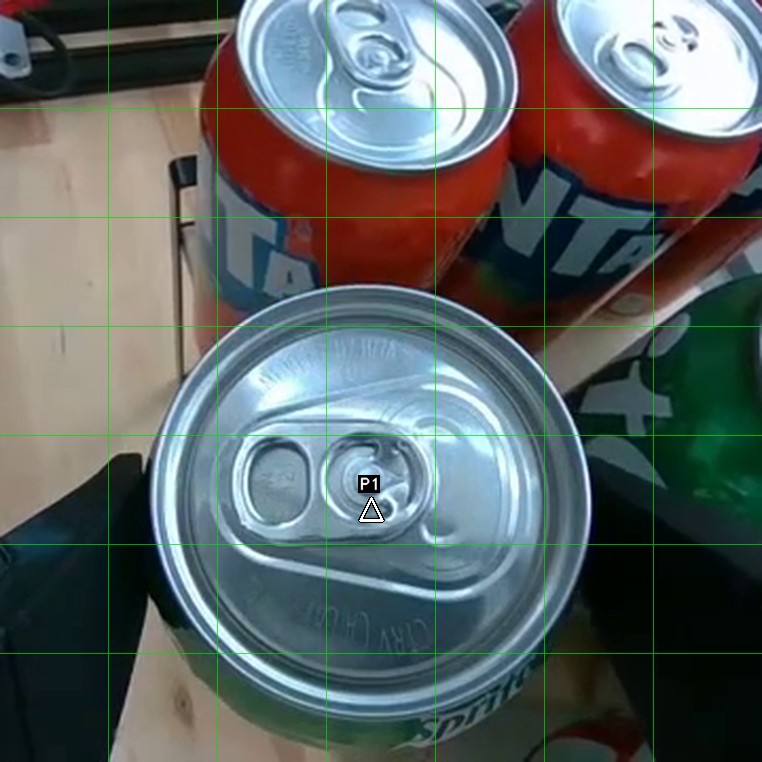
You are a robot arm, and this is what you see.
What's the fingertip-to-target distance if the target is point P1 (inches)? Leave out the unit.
0.8
